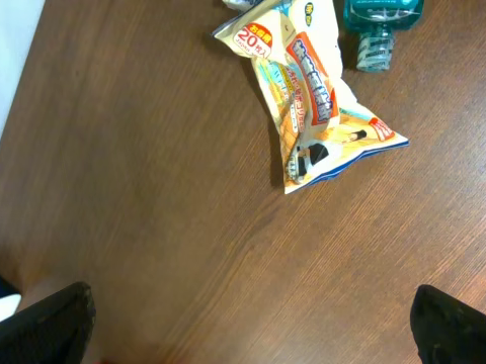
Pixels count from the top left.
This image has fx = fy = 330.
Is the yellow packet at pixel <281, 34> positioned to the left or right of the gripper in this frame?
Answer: right
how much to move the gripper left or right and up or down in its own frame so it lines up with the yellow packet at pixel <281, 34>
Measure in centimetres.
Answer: 2.7 right, then 6.8 up
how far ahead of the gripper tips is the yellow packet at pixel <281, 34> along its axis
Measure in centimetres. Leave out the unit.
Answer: 26.4
